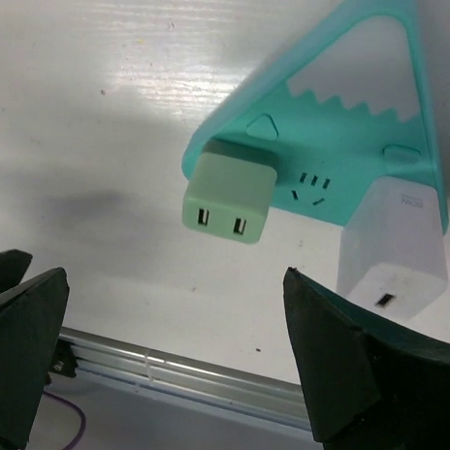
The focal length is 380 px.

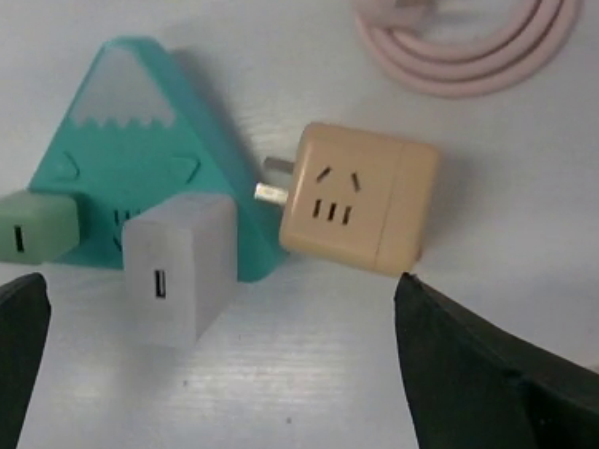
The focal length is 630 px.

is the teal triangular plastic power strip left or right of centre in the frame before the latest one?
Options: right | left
right
